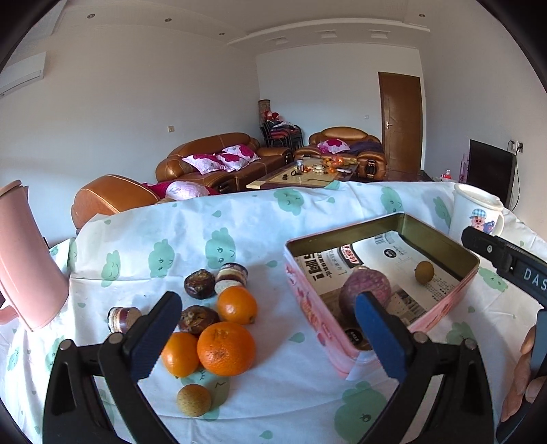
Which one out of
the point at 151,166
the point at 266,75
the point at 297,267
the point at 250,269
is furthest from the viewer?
the point at 266,75

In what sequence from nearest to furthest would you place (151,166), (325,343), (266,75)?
(325,343) < (151,166) < (266,75)

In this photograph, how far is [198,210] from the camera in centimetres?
30.6

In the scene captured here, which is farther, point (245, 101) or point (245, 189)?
point (245, 101)

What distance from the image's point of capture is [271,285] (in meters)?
0.236

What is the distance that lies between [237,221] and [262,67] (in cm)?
496.8

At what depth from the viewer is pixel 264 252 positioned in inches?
11.25

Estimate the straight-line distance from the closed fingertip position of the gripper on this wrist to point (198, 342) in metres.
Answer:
0.074

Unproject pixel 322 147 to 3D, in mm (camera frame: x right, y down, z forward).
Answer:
(939, -1487, 3303)

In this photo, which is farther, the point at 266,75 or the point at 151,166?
the point at 266,75

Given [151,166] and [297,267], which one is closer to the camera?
[297,267]

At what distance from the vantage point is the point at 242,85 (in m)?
3.419

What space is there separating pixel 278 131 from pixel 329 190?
3902mm

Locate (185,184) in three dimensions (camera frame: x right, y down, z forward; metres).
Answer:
(-0.557, -0.335, 1.315)

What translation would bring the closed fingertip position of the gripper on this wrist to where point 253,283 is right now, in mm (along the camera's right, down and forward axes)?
(-17, 24, 109)

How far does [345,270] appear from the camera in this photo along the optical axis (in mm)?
237

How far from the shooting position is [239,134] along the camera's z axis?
3352mm

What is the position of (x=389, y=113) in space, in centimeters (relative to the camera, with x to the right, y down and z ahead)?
(244.3, -240.3, 314.3)

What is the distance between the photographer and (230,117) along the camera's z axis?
332.7 cm

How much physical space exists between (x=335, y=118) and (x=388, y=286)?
14.451ft

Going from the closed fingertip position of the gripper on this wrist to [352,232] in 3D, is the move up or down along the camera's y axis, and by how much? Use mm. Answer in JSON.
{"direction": "up", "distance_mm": 36}

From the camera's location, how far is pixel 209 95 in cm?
278.9

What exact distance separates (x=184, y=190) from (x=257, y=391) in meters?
1.314

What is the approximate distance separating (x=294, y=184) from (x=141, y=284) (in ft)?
4.903

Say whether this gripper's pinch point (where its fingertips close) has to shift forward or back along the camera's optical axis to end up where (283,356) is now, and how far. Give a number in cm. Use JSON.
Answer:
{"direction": "forward", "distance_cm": 2.5}

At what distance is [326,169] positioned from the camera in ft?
6.415

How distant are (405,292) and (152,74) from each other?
3164 mm
